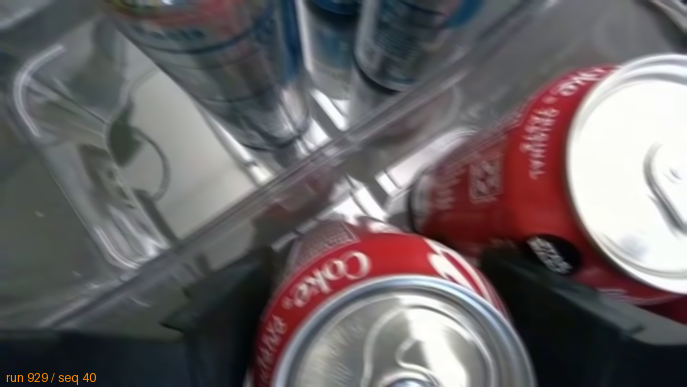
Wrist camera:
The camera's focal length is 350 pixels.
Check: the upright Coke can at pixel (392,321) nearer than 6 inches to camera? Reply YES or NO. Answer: YES
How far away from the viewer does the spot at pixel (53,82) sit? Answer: 8.0 inches
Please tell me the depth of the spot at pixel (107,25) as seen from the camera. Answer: 8.2 inches
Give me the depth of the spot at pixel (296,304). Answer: 2.8 inches
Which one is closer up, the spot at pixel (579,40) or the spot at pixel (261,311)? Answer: the spot at pixel (261,311)
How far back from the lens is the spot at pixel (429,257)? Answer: 2.8 inches
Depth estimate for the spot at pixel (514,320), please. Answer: 3.4 inches
